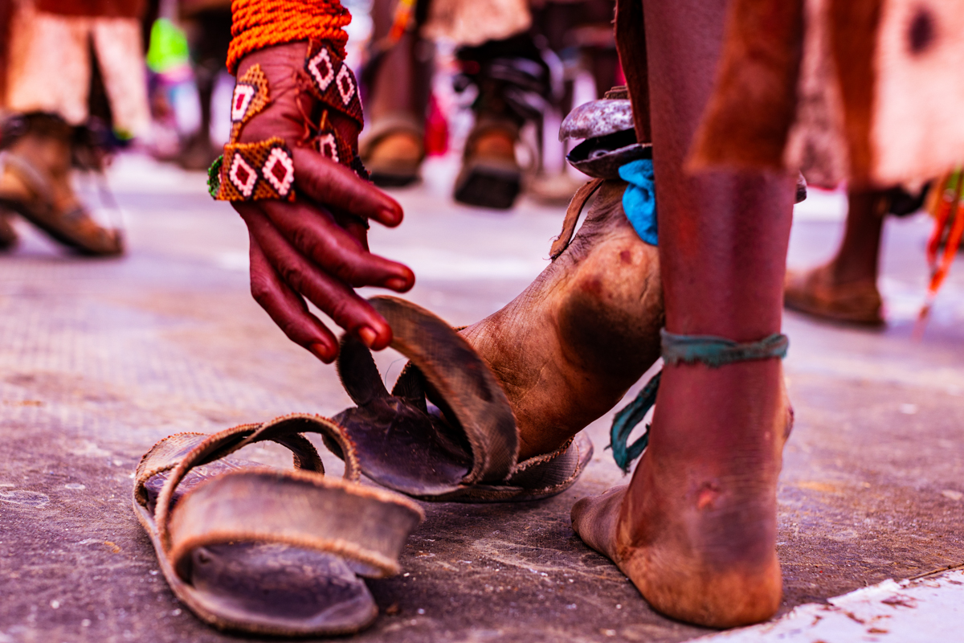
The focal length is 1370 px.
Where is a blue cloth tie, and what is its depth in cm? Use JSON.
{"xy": [640, 198], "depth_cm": 90.4}
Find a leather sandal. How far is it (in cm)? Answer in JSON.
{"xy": [269, 530], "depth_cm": 78.7}
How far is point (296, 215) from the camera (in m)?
0.86
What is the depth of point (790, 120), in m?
0.71
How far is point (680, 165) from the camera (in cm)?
84.2
